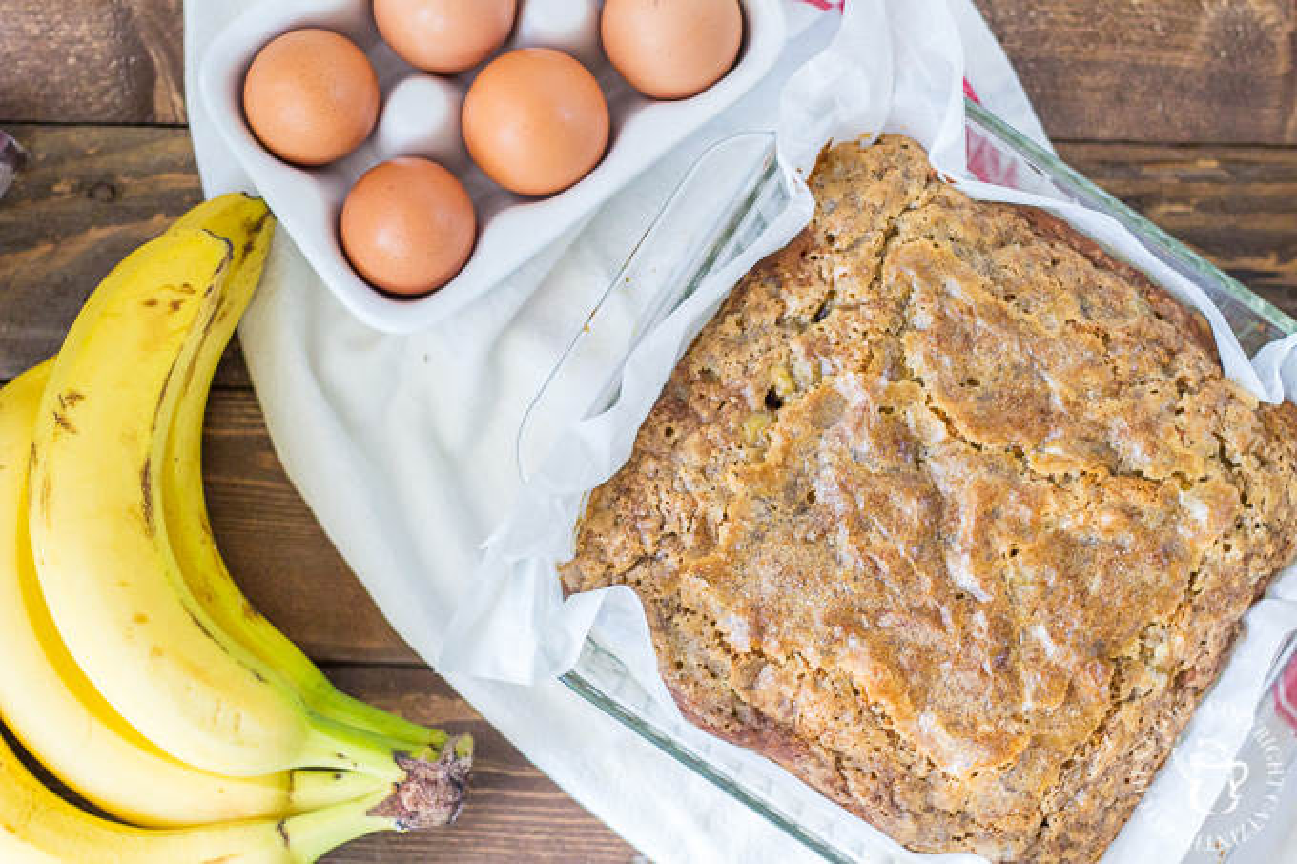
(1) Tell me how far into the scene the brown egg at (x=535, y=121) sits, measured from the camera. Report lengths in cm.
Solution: 52.8 cm.
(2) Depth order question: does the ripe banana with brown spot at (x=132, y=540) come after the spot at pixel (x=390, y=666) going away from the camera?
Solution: No.
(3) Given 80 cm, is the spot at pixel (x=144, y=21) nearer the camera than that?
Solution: Yes.
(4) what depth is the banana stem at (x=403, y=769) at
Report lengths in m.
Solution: 0.540 m.
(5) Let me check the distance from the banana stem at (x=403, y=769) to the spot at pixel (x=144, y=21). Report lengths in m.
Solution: 0.280 m.
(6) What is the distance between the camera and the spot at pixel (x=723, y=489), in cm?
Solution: 50.0 cm.
